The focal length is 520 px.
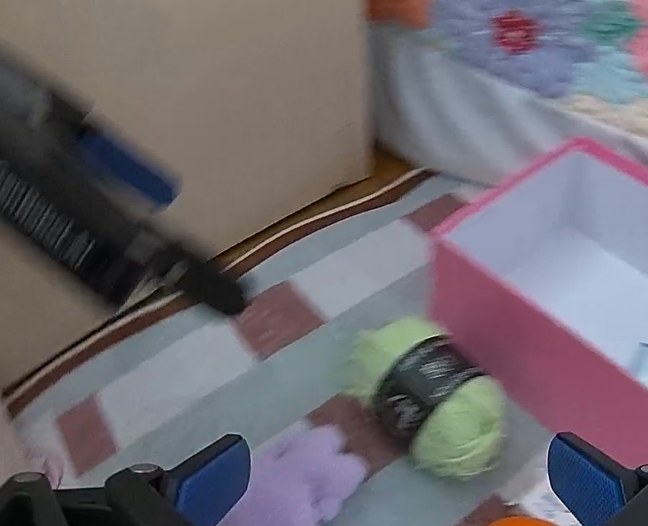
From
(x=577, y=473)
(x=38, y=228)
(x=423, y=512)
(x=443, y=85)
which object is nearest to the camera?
(x=577, y=473)

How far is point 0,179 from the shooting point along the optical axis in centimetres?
11.9

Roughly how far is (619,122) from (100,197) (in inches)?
18.83

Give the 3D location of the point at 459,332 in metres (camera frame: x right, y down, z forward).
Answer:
(0.103, 0.053, 0.395)

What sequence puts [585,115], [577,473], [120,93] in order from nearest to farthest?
[577,473] < [120,93] < [585,115]

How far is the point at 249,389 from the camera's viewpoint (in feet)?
1.35

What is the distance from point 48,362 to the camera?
0.45 m

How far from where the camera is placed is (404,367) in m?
0.33

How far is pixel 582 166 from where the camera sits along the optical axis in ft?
1.47

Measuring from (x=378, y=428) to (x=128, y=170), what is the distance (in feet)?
0.82

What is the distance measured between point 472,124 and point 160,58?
1.044 feet

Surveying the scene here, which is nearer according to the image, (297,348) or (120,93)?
(120,93)

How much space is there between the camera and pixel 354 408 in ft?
1.28

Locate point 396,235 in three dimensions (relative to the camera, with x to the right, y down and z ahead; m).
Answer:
(0.071, -0.027, 0.522)

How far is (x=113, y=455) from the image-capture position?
377mm

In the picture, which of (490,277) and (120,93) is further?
(120,93)

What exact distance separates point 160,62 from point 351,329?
0.27 metres

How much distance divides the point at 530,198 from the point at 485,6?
19.8 cm

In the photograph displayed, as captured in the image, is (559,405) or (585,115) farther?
(585,115)

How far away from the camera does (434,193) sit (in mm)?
566

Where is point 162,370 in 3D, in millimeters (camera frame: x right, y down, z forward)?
(-138, 88, 432)

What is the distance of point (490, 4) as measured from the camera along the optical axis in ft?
1.49

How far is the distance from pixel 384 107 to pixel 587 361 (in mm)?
398
